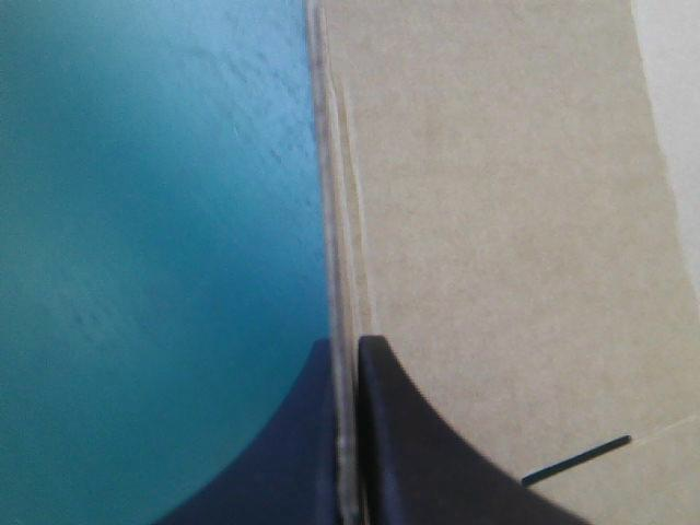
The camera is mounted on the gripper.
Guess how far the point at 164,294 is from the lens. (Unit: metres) About 0.295 metres
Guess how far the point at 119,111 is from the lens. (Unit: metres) About 0.310 metres
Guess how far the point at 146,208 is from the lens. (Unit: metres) About 0.302 metres
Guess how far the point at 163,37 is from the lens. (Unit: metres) About 0.312 metres
